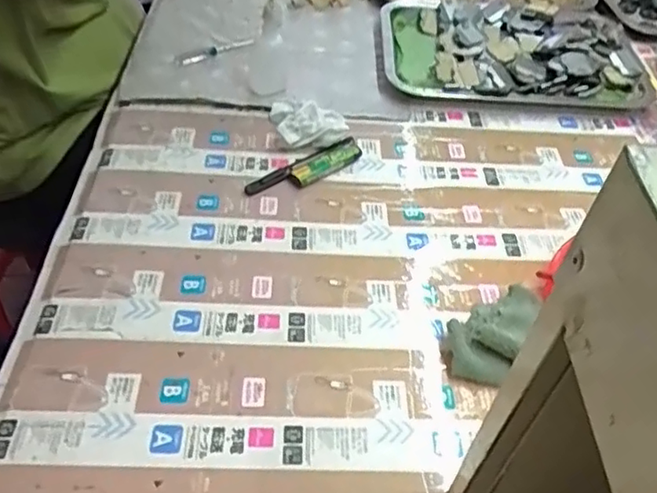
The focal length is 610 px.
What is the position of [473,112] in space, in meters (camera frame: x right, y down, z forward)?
(0.162, -0.149, 0.682)

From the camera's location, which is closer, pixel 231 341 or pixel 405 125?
pixel 231 341

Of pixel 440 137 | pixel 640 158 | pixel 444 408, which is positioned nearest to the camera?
pixel 640 158

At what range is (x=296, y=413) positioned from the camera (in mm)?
431

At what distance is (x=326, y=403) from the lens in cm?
43.8

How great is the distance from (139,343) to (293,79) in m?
0.36

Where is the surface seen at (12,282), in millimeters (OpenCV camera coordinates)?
(-717, 81, 1391)

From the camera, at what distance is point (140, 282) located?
494 mm

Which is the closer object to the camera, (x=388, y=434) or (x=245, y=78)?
(x=388, y=434)

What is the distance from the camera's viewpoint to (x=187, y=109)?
2.148 feet

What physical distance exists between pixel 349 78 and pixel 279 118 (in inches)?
4.88

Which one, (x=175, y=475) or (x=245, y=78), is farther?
(x=245, y=78)

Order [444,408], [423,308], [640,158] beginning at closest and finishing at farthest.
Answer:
[640,158]
[444,408]
[423,308]

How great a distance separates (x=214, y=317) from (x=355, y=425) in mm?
137

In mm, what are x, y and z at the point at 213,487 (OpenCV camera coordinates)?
(-74, 155, 392)

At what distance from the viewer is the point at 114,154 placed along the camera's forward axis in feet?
1.96

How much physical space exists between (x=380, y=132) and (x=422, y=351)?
0.27m

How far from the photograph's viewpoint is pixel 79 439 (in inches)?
15.92

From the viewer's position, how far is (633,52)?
749 millimetres

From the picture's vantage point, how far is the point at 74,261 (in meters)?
0.51

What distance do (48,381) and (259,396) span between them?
14.9 cm

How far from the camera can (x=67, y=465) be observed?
0.39 metres

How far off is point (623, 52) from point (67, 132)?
2.299 feet
